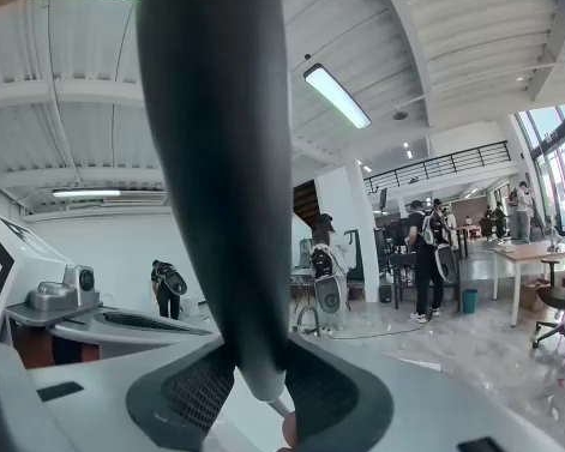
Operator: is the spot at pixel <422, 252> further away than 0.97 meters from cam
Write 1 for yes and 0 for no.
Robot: 1
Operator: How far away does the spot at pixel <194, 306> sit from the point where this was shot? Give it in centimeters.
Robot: 338.6 centimeters
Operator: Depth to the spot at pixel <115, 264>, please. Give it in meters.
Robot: 2.790 meters
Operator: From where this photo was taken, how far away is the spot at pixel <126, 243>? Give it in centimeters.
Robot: 306.0 centimeters
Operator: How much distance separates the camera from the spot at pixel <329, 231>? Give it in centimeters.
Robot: 224.1 centimeters
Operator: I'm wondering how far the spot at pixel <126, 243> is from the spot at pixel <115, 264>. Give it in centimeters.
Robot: 50.2 centimeters
